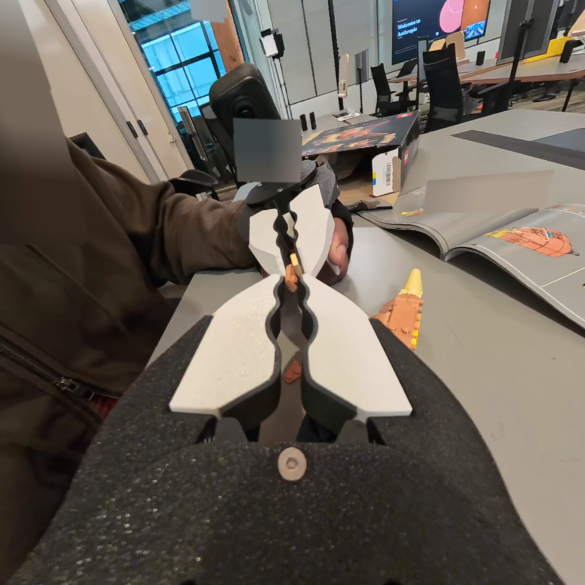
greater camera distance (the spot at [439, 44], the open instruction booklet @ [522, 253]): the spot at [439, 44]
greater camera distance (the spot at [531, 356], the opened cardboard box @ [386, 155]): the opened cardboard box @ [386, 155]
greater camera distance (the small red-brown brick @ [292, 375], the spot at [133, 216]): the spot at [133, 216]
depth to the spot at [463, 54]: 2651 millimeters
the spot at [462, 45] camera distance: 2645 millimeters
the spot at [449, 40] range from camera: 2764 millimeters
